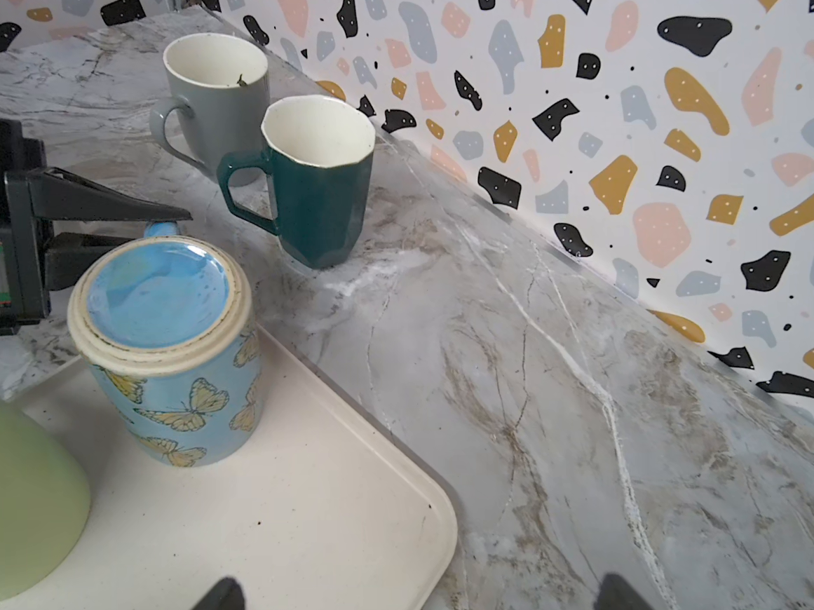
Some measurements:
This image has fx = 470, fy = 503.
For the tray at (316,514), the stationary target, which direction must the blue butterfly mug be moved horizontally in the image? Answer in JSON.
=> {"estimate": "right"}
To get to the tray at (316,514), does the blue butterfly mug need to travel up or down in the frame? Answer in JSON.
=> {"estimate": "down"}
